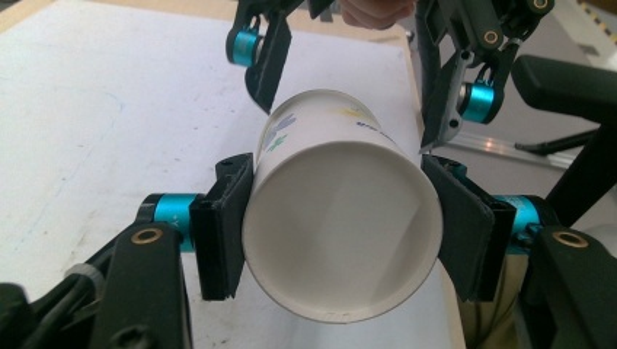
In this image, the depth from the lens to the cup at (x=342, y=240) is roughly 3.3 inches.
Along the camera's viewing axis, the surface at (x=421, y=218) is 3.2 inches out.
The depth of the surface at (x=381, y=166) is 3.1 inches.
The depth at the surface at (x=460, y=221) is 3.1 inches.
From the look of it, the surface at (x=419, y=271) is 3.4 inches from the camera.
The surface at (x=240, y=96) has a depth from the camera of 13.6 inches.
